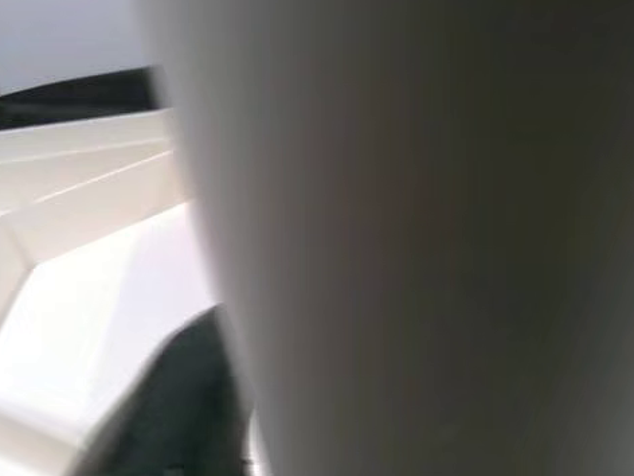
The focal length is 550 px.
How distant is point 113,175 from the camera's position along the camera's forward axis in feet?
0.90

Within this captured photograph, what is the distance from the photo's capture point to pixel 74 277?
0.25 metres

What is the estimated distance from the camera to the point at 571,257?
1.98 inches

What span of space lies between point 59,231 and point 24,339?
6.8 centimetres

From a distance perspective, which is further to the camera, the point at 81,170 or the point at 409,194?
the point at 81,170

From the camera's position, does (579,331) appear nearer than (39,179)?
Yes

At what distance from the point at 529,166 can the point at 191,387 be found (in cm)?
4.8

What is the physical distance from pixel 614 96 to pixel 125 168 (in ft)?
0.86

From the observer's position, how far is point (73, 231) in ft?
0.87

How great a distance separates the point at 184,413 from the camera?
65 mm

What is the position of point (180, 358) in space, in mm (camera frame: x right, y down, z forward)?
(-18, 16, 72)

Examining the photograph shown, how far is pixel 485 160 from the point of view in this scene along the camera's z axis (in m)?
0.04

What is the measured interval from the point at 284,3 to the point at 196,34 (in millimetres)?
30

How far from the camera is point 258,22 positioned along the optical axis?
0.05 metres

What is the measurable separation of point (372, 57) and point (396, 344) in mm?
28

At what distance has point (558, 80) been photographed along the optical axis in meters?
0.04

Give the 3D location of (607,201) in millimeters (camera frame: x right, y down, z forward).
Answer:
(27, -3, 49)

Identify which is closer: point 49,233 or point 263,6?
point 263,6

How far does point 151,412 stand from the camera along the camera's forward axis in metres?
0.06

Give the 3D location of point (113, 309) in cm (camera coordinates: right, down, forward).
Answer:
(-8.3, 2.9, 22.3)
